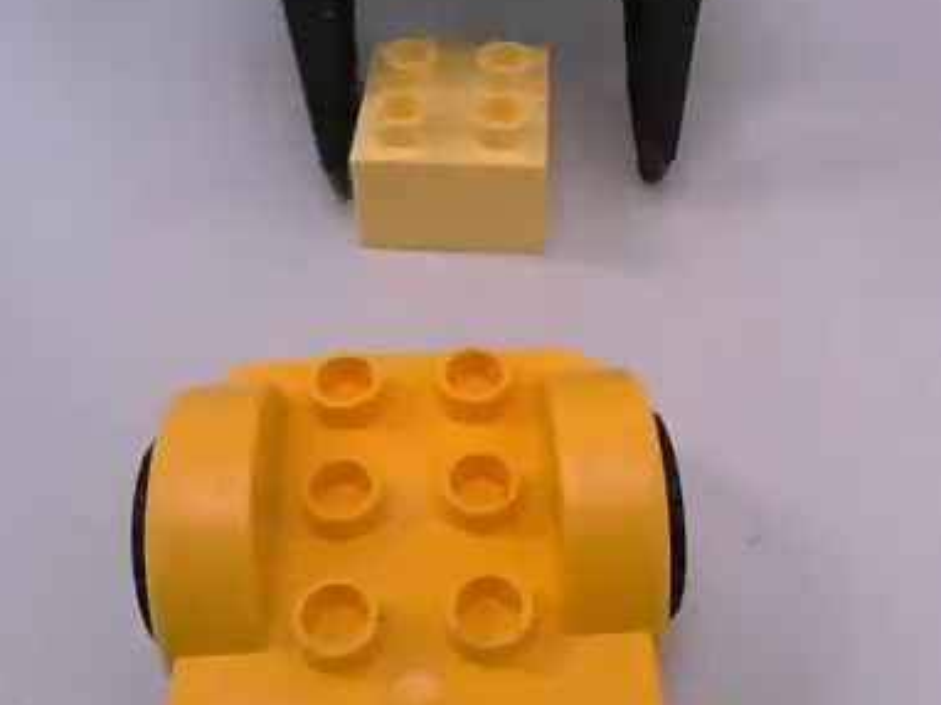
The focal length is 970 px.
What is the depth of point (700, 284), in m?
0.167
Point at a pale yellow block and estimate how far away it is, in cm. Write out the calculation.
Position in the image: (452, 198)
Edges: (356, 140), (548, 148)
Size in the image = √((548 − 356)² + (148 − 140)²) = 192 px
Actual size ≈ 3.2 cm
Depth = focal length × actual size / size in the image = 970 × 3.2 / 192 = 16.2 cm
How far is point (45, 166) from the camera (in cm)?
18.6
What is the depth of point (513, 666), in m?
0.102
